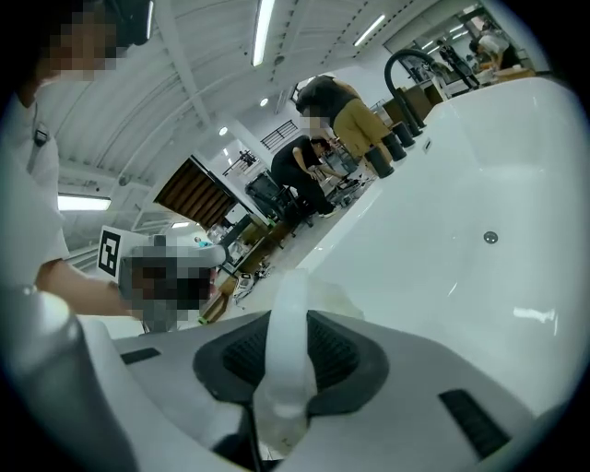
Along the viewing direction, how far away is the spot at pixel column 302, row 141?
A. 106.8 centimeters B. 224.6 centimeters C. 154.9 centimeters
C

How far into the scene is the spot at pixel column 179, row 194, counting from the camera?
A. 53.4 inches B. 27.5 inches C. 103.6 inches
C

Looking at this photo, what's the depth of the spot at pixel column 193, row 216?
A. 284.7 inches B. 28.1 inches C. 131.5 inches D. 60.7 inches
C

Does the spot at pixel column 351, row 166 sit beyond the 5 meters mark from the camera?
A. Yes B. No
B

